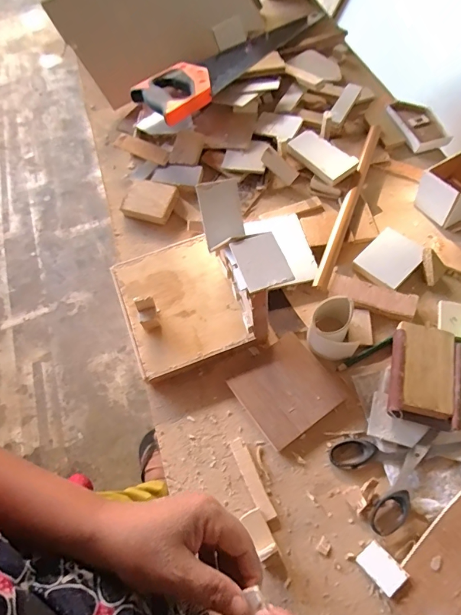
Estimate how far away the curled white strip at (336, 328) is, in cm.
47.4
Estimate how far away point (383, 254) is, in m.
0.523
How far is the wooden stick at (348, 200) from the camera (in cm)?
57.6
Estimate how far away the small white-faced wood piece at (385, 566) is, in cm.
37.6
